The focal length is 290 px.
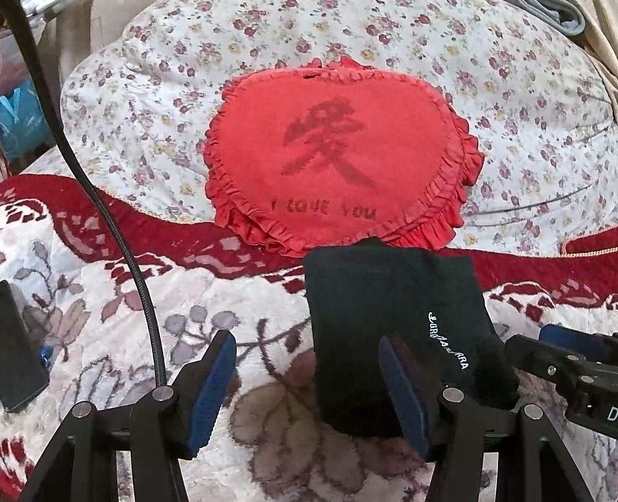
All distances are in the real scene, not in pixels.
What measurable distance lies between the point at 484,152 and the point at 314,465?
0.54m

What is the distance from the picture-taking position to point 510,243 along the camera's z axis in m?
0.47

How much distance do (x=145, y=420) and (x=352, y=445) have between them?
0.548 ft

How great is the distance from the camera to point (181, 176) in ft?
1.59

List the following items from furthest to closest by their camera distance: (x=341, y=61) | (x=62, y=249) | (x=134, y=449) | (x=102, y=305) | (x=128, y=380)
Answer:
1. (x=341, y=61)
2. (x=62, y=249)
3. (x=102, y=305)
4. (x=128, y=380)
5. (x=134, y=449)

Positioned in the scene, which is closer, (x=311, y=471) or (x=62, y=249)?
(x=311, y=471)

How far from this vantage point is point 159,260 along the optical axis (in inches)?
14.24

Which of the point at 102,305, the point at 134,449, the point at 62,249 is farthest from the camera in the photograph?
the point at 62,249

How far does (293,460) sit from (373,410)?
7.2cm

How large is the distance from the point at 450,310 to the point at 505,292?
152 mm

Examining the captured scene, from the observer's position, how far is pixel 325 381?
0.17 m

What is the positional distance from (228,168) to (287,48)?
0.28 metres

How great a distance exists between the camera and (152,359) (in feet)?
0.71

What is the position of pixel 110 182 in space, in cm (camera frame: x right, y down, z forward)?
(-37.8, -13.8, 45.6)

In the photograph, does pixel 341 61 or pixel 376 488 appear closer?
pixel 376 488

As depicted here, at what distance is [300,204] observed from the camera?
36.3 cm

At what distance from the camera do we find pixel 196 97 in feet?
1.64

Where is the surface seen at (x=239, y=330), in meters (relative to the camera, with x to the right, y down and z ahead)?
(-0.065, 0.073, 0.260)

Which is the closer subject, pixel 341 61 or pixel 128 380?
pixel 128 380

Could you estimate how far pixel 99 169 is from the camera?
46.5cm

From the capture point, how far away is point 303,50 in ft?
1.45

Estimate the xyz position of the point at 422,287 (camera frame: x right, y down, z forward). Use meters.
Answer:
(0.102, 0.031, 0.246)

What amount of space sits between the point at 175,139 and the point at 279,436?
0.51 m
